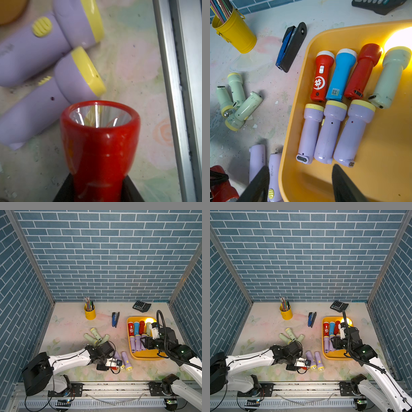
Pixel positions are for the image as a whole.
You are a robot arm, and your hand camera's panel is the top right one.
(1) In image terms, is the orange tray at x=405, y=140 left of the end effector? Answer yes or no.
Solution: No.
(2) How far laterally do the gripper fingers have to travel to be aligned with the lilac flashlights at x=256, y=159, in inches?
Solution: 4.0 in left.
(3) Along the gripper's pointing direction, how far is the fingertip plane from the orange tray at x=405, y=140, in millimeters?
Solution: 105 mm.
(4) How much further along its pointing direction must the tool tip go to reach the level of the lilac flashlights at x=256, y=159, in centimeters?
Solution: 12.9 cm.
